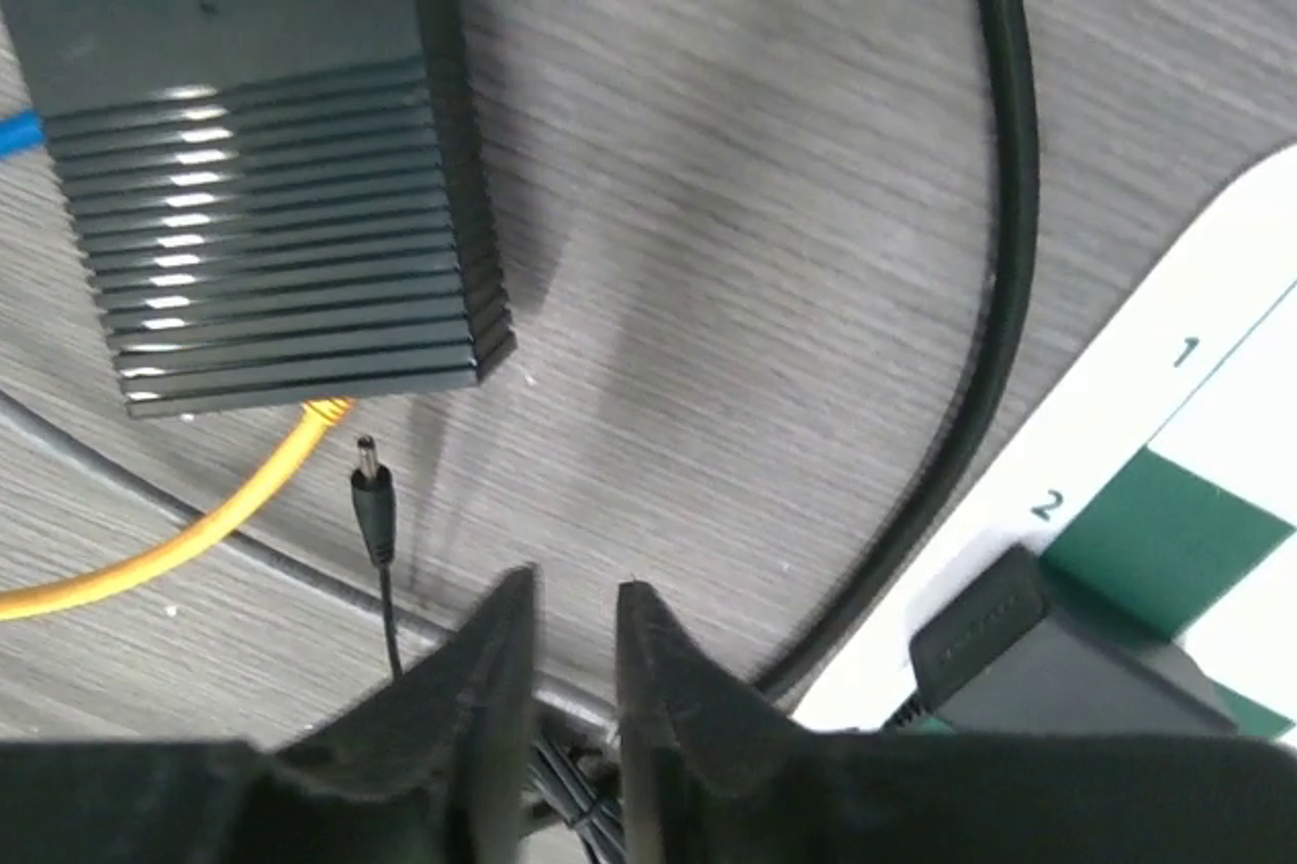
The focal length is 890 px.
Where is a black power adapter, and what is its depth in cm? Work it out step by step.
Pixel: (260, 123)
Edges: (69, 209), (482, 170)
Span in the image = sqrt((482 - 69)**2 + (209 - 170)**2) = 415 px
Real span ~ 6.8 cm
Distance = focal length * real span / span in the image = 890 * 6.8 / 415 = 14.6 cm
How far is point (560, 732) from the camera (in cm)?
23.2
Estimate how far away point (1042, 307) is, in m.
0.163
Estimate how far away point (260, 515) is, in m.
0.215
